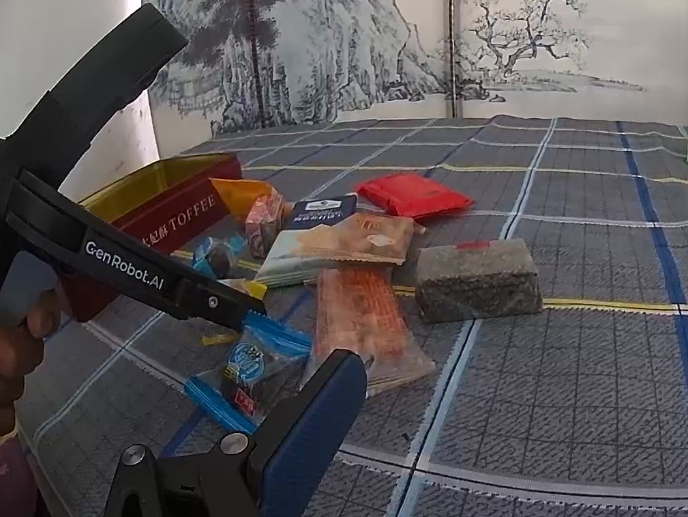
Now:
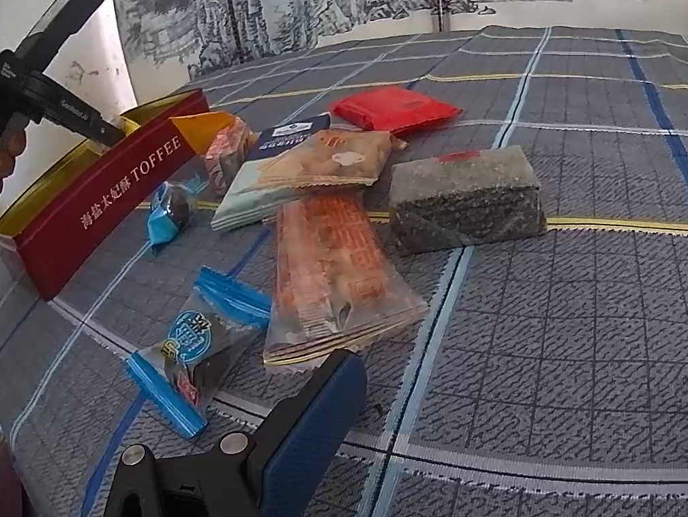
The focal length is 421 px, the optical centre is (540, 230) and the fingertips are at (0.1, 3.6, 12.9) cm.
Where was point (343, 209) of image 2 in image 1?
[374, 282]
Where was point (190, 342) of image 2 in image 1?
[248, 366]
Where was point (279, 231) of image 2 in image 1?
[319, 292]
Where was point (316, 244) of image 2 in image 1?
[349, 307]
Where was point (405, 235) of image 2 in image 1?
[427, 307]
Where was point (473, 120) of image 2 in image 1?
[483, 211]
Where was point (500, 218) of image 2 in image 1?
[505, 298]
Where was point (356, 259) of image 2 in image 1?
[382, 323]
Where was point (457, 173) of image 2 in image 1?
[471, 260]
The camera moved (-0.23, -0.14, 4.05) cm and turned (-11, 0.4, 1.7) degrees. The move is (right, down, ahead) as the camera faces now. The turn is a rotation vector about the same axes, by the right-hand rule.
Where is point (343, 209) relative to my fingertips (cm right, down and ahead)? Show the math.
Match in image 1: (374, 282)
Lens distortion: too large to triangulate
Depth ~ 16.0 cm
Right of the camera ~ -8.2 cm
Down from the camera ~ -0.9 cm
Offset = (right, down, depth) - fingertips = (-8.2, -0.9, 16.0) - (0.1, 3.6, 12.9) = (-8.3, -4.5, 3.1) cm
Is that point where the fingertips would close? no
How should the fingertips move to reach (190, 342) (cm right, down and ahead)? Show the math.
Match in image 1: (248, 366)
Lens distortion: too large to triangulate
Depth ~ 9.6 cm
Right of the camera ~ -11.3 cm
Down from the camera ~ 3.6 cm
Offset = (right, down, depth) - fingertips = (-11.3, 3.6, 9.6) - (0.1, 3.6, 12.9) = (-11.4, 0.0, -3.3) cm
Is that point where the fingertips would close? no
